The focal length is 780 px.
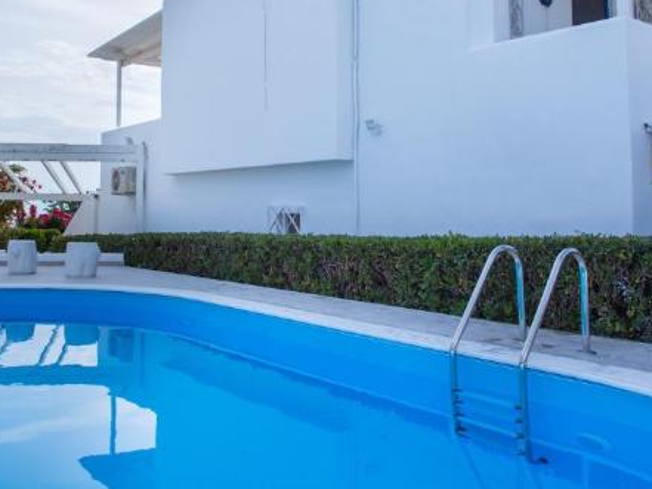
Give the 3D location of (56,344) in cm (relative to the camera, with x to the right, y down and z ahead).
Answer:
(-322, 119, 919)

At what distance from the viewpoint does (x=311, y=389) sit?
730 centimetres

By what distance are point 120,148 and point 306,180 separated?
21.7 feet

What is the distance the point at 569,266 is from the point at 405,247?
2.05 meters

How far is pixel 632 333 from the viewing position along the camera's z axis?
709 cm

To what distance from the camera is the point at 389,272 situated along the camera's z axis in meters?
9.25

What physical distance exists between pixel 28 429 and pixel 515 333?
4.15 m

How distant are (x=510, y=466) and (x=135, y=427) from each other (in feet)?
8.78

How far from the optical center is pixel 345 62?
39.6 ft

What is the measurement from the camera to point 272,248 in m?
11.5

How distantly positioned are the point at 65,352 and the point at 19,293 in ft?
8.95

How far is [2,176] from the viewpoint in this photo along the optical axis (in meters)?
27.4

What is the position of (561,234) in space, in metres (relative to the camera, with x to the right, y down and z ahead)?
(2.66, -0.14, 9.18)

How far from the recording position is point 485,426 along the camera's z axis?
5860 millimetres

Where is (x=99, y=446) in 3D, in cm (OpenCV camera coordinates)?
(-156, 137, 536)

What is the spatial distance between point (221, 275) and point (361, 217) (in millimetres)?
2573

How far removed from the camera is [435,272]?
8.62 metres

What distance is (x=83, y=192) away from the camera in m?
18.0
